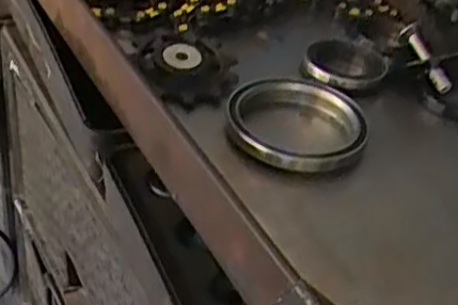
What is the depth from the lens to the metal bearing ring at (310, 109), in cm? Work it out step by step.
Opposite edges: (226, 118), (367, 133)
Physical size parallel to the image plane: about 5.1 cm
Size in the image = sqrt((367 - 226)^2 + (133 - 118)^2) = 142 px
Focal length: about 690 px
Depth = focal length * physical size / size in the image = 690 * 5.1 / 142 = 24.8 cm
